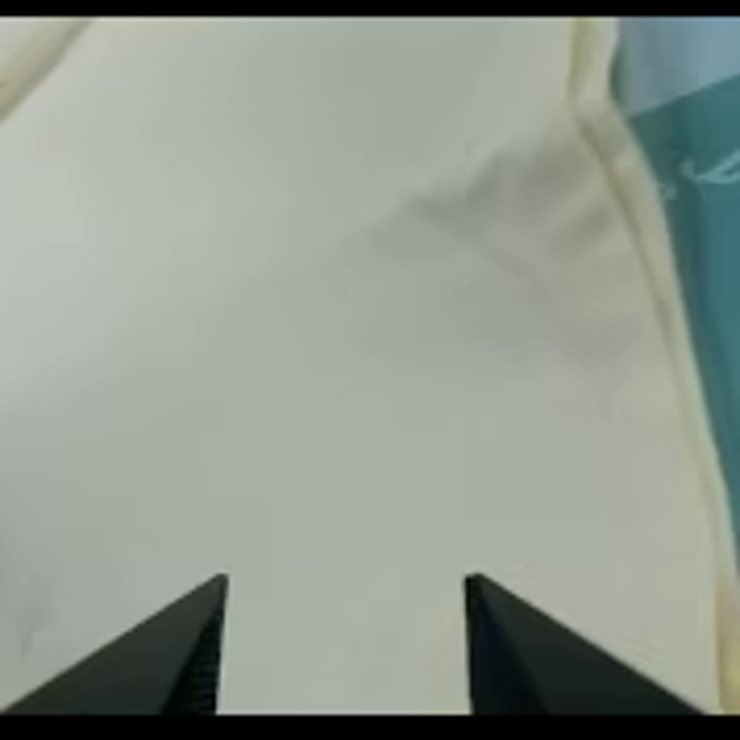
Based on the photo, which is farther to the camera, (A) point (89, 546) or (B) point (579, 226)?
(A) point (89, 546)

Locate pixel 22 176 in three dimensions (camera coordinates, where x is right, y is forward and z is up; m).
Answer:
(-0.155, 0.425, 0.086)

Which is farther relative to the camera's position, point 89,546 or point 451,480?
point 89,546

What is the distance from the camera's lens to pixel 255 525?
14.15 inches

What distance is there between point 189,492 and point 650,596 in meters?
0.191

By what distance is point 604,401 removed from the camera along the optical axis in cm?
26.6

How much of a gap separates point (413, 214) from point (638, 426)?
3.73 inches

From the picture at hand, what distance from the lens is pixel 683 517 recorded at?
0.256 metres

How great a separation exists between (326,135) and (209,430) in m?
0.123

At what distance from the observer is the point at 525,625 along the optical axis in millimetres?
164

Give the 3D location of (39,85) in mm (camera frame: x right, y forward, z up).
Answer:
(-141, 408, 121)

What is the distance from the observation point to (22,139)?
1.383 ft

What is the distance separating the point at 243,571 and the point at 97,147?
182mm

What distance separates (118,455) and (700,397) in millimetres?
252

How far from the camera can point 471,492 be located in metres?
0.297

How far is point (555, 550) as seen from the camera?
0.923 feet

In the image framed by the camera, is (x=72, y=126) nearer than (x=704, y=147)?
No

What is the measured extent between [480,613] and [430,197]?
0.152 metres

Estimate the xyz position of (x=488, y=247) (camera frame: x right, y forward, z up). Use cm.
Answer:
(3.5, 28.4, 3.6)

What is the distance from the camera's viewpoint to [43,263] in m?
0.425

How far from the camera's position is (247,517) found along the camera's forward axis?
14.23 inches
